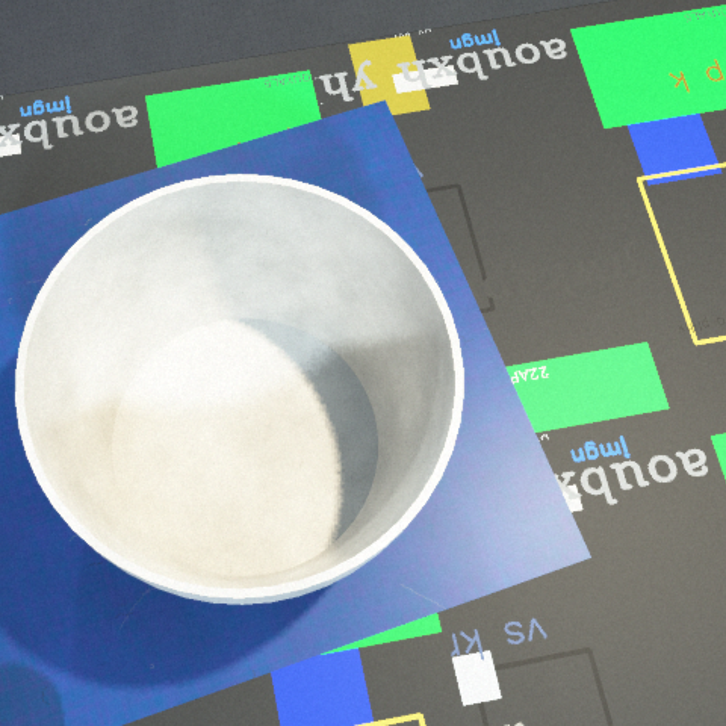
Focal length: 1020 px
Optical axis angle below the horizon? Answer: 69°
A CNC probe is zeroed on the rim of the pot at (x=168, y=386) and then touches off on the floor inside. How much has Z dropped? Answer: 11.8 centimetres
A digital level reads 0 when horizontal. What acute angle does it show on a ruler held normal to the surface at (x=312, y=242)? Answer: 7°
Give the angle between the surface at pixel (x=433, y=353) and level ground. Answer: 85°
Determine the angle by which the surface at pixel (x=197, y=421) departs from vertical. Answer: 90°
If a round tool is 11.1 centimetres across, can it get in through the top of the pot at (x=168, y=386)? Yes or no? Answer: Yes
